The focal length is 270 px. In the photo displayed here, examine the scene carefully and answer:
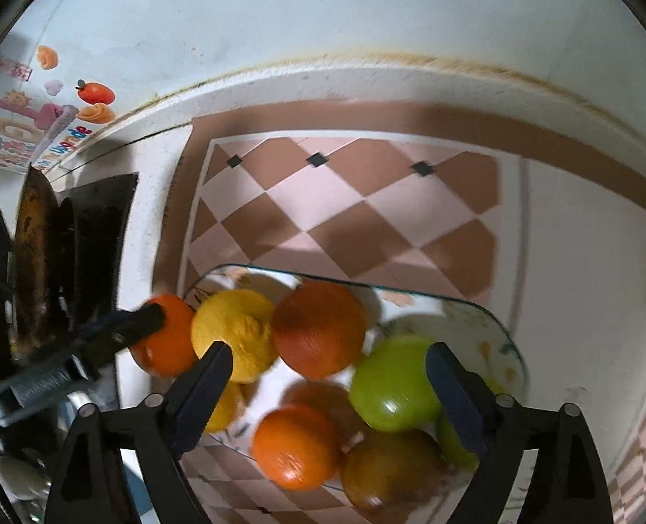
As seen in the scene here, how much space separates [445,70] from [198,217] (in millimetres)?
241

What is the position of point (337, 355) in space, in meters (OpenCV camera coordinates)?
(0.007, 0.046, 0.125)

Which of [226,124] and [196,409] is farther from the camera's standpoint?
[226,124]

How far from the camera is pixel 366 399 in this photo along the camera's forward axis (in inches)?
4.87

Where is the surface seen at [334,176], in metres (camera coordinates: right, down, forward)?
(0.009, -0.064, 0.195)

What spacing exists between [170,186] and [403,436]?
30.7cm

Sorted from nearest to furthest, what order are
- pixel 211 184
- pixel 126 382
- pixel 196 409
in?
pixel 196 409, pixel 211 184, pixel 126 382

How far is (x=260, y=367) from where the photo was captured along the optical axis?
5.69 inches

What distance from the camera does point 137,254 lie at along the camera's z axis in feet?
0.854

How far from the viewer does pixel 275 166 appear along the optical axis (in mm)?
211

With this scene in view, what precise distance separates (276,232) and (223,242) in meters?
0.052

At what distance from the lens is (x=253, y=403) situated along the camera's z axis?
19.2cm

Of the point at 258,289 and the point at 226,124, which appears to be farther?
the point at 226,124

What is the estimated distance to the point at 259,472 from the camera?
0.635 feet

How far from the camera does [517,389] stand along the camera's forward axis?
4.69 inches

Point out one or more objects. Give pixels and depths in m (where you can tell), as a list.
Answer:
- glass plate (481, 320)
- yellow lemon (235, 335): 0.138 m
- green apple (395, 382): 0.118 m
- pan (40, 255)
- dark orange (319, 328): 0.124 m
- brownish fruit (391, 469): 0.105 m

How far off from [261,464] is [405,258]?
170mm

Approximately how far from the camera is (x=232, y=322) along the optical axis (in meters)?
0.140
